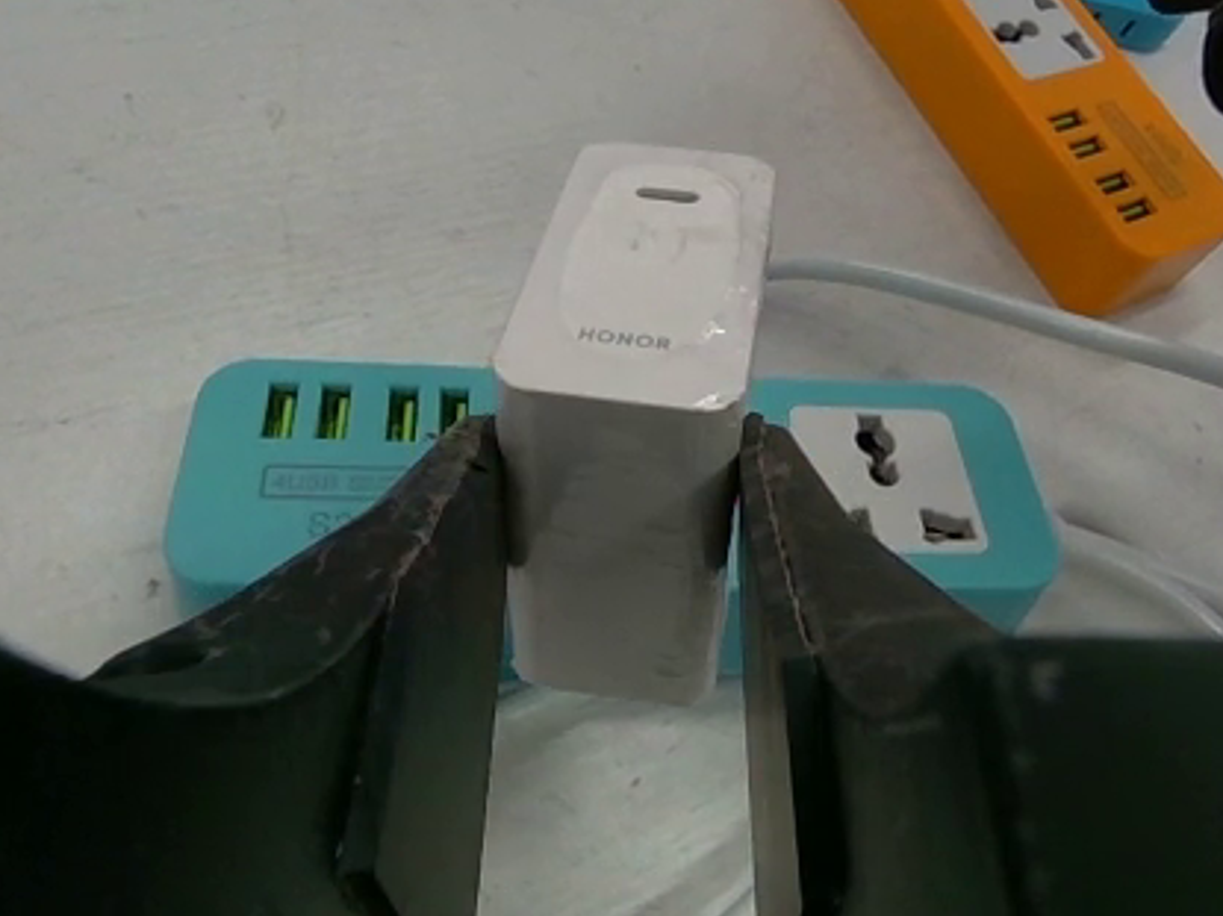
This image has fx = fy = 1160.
Imagine looking back at the camera from the far side of the scene. Would the white HONOR plug adapter be on your right or left compared to the teal power strip at x=929, y=490?
right
Would a small pan to the right move the teal power strip at x=929, y=490 closer to the edge of the picture?
no
Nudging the orange power strip at x=1018, y=57 so it sits nearer the image's vertical centre line means moving it which way, left or right?
left
Printed on a clear overhead transparency and flipped over, which side of the orange power strip at x=1018, y=57 would the white HONOR plug adapter show up on, left or right?
right
Would the gripper need to open less wide for the orange power strip at x=1018, y=57 than for the white HONOR plug adapter?
no
Is it a mistake to try to cover the orange power strip at x=1018, y=57 with a cloth cut exactly to the outline of the white HONOR plug adapter?
yes
